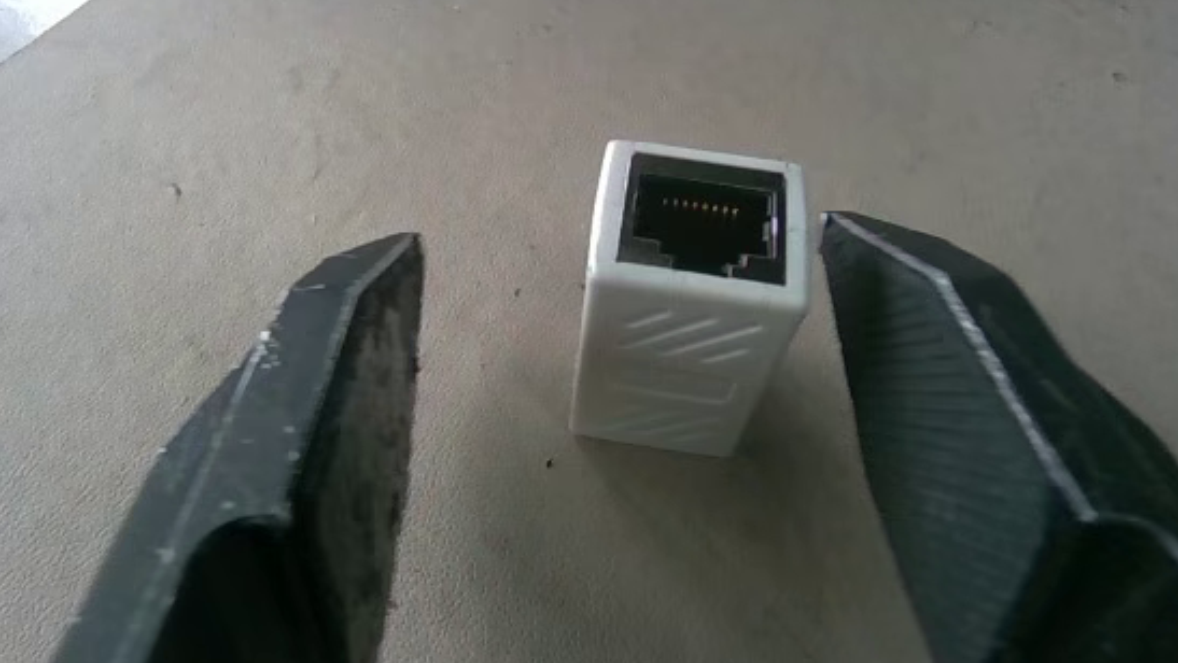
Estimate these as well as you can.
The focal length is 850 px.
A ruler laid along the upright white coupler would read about 0.036 meters.
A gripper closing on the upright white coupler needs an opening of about 0.021 meters.
